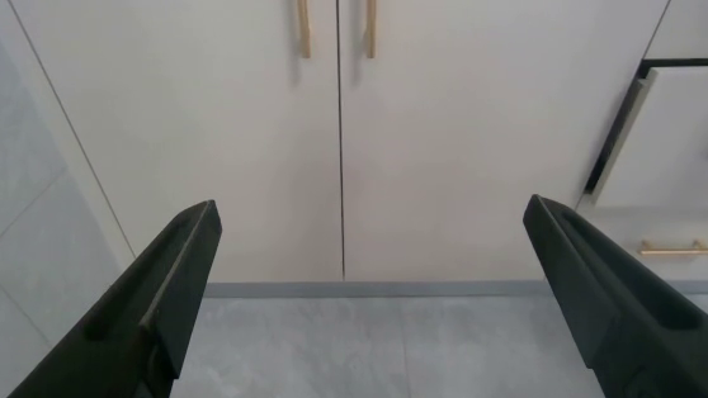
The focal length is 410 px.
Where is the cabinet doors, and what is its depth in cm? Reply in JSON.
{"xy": [448, 124], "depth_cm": 61.1}
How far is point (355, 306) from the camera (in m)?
0.958
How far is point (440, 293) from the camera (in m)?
0.964
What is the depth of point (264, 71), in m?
0.550
